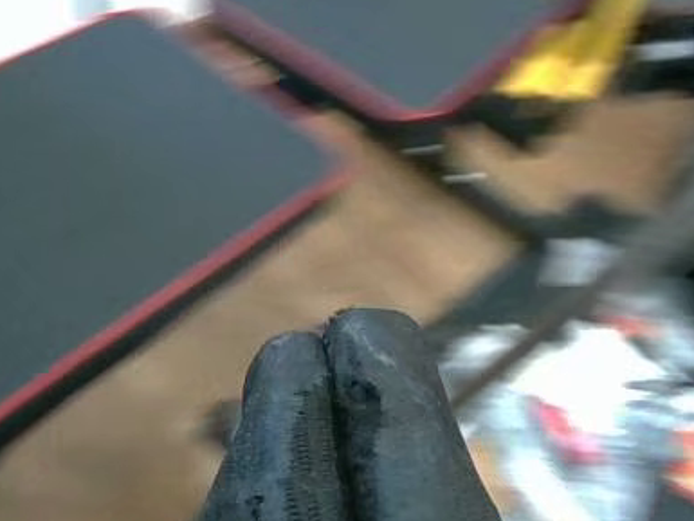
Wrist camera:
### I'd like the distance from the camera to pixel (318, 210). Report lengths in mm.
497

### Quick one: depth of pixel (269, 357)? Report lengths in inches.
3.5

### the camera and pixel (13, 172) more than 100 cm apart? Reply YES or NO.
NO

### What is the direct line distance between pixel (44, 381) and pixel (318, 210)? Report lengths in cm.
20.8

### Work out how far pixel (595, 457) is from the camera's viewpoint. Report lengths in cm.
90.1

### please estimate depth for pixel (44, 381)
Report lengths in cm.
38.3

